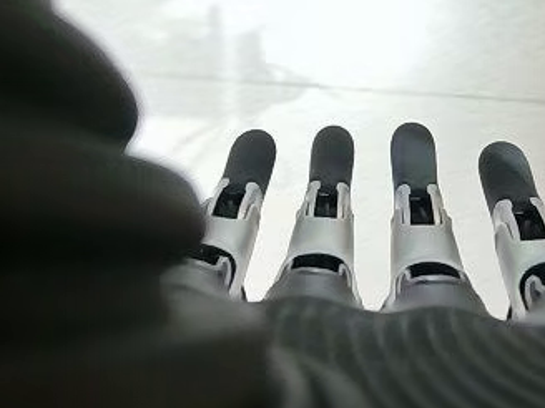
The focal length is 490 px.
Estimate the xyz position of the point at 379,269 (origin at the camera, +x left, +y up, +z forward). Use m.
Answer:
(-0.147, -0.089, 0.675)

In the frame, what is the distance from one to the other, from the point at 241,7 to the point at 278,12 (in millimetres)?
40

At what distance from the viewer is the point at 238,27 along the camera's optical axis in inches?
21.41

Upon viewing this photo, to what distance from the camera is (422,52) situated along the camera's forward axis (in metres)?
0.54

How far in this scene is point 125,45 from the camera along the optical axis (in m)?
0.56

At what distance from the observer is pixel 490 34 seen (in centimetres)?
52.0

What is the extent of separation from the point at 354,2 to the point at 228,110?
0.636ft

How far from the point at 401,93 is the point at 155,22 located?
29.1 centimetres

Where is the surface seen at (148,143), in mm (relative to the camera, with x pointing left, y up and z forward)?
(149, 75, 617)

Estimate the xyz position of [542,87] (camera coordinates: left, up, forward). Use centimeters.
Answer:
(-31.7, 13.6, 53.8)

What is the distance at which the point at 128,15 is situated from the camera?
0.54m

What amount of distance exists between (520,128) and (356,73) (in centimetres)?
21.3

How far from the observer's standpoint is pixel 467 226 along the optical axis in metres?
0.63

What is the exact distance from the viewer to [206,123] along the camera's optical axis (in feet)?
1.97

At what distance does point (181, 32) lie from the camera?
55.0cm

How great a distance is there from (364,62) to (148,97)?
25.6cm

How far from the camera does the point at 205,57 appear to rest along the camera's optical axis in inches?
22.13
